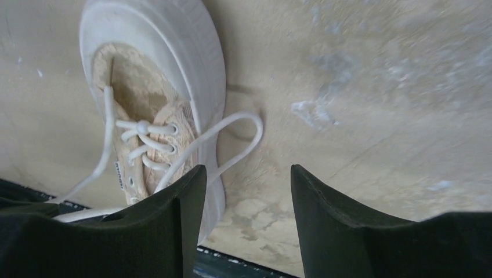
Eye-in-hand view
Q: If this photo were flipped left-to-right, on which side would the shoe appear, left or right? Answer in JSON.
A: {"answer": "right"}
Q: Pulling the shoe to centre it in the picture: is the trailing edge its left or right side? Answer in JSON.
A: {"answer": "left"}
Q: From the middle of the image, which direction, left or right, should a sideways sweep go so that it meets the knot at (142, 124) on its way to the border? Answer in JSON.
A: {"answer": "left"}
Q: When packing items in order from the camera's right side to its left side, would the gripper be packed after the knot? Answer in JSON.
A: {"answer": "no"}
